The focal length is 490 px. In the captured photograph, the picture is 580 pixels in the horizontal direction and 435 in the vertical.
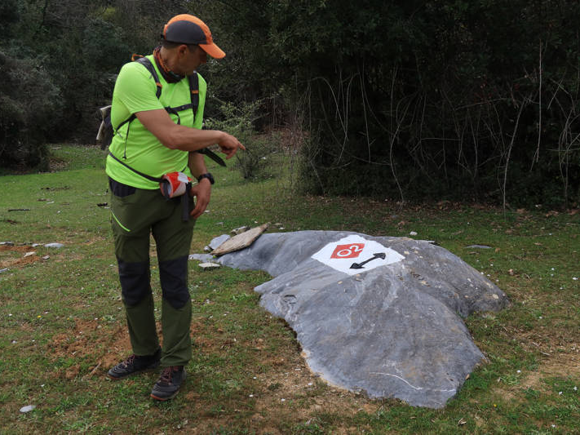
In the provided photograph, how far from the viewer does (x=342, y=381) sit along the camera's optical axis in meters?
3.44

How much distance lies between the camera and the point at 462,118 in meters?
9.27

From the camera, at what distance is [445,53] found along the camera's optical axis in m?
9.03

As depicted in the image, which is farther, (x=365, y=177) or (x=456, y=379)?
(x=365, y=177)

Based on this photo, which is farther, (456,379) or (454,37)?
(454,37)

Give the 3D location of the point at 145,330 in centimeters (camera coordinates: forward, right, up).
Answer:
(345, -100, -78)

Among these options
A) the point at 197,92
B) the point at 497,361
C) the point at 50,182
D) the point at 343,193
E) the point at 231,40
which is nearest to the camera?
the point at 197,92

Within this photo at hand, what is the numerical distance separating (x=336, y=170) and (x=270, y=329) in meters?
7.81

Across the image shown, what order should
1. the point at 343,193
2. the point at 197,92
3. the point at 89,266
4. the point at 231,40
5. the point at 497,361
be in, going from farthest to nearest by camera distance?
the point at 343,193 > the point at 231,40 > the point at 89,266 > the point at 497,361 > the point at 197,92

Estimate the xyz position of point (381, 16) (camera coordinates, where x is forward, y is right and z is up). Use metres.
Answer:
(7.67, 1.42, 3.12)

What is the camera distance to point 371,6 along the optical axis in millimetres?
7743

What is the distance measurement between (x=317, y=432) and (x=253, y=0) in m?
7.69

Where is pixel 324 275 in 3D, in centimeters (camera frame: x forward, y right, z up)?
(460, 32, -54)

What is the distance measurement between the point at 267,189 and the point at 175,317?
34.2ft

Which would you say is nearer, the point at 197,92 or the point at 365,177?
the point at 197,92

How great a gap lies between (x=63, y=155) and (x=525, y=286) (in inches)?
935

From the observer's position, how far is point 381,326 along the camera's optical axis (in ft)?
12.4

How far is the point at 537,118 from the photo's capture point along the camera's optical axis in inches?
365

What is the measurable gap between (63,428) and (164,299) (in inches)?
37.6

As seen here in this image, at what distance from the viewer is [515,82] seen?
854 centimetres

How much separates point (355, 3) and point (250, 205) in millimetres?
5118

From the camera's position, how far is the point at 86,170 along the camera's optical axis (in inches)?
811

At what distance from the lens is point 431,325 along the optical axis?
378 cm
